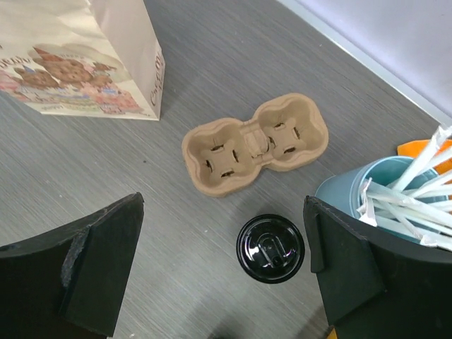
Q: How much do the fingers need to go left or right to get in line with the paper bag located at (85, 58)? Use a full sentence.
A: Seen from the wrist camera, the paper bag located at (85, 58) is offset from the fingertips by 16 centimetres to the left.
Q: Is the paper bag located at (85, 58) beyond where the jaws end up after a 10 centimetres advance along their pointing direction?
A: Yes.
